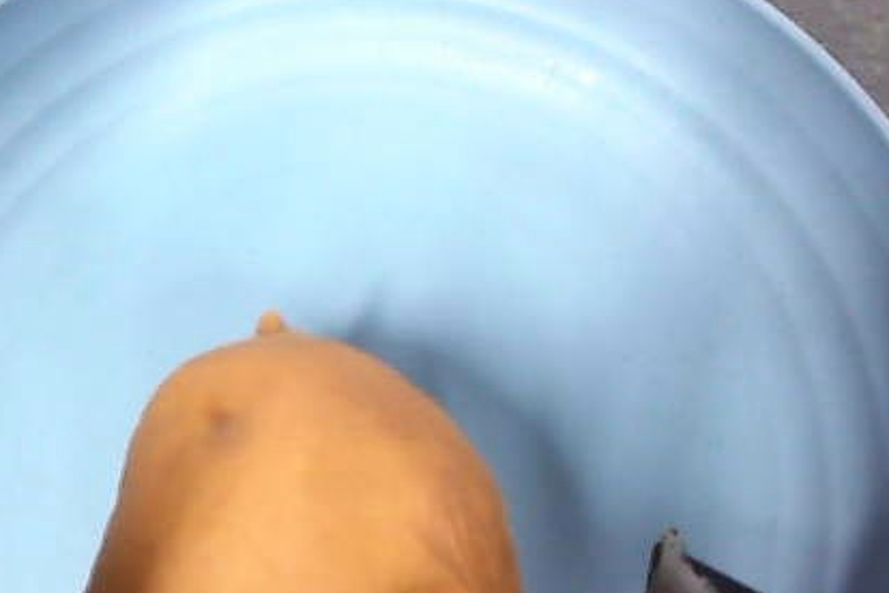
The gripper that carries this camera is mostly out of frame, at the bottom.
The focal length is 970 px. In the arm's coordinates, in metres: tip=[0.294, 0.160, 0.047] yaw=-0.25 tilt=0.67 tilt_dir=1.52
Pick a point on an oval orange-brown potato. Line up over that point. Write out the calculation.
Oval orange-brown potato: pixel (297, 581)
Spot straight below the gripper: (312, 568)
Error right in the picture ≈ 0.002 m
Error up in the picture ≈ -0.004 m
Picture right, in the arm's axes = (cos(yaw), sin(yaw)) = (cos(-0.25), sin(-0.25)) = (0.969, -0.247)
Picture up, in the arm's axes = (-sin(yaw), cos(yaw)) = (0.247, 0.969)
Move = error right · picture right + error up · picture up = 0.002 · (0.969, -0.247) + (-0.004) · (0.247, 0.969) = (0.001, -0.004) m
New position = tip + move = (0.294, 0.160) + (0.001, -0.004) = (0.295, 0.156) m
Distance to move = √(0.001² + (-0.004)²) = 0.004 m
Already lined up (within 0.02 m)? 0.004 < 0.02, so yes
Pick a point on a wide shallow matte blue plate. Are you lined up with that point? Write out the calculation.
Wide shallow matte blue plate: pixel (318, 127)
Spot straight below the gripper: (312, 568)
Error right in the picture ≈ -0.004 m
Error up in the picture ≈ 0.085 m
Picture right, in the arm's axes = (cos(yaw), sin(yaw)) = (cos(-0.25), sin(-0.25)) = (0.969, -0.247)
Picture up, in the arm's axes = (-sin(yaw), cos(yaw)) = (0.247, 0.969)
Move = error right · picture right + error up · picture up = -0.004 · (0.969, -0.247) + 0.085 · (0.247, 0.969) = (0.017, 0.083) m
New position = tip + move = (0.294, 0.160) + (0.017, 0.083) = (0.311, 0.243) m
Distance to move = √(0.017² + 0.083²) = 0.085 m
Lined up (within 0.02 m)? 0.085 ≥ 0.02, so no
